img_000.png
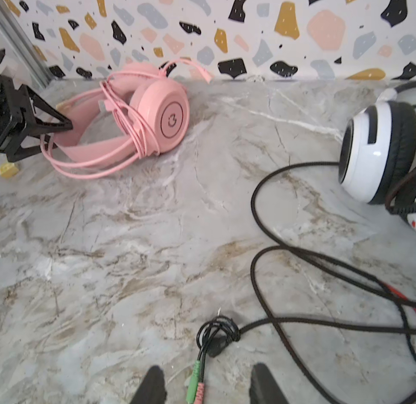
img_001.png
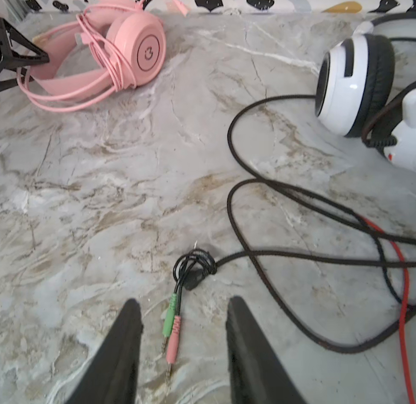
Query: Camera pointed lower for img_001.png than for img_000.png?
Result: Yes
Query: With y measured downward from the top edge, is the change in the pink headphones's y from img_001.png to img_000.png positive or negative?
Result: Positive
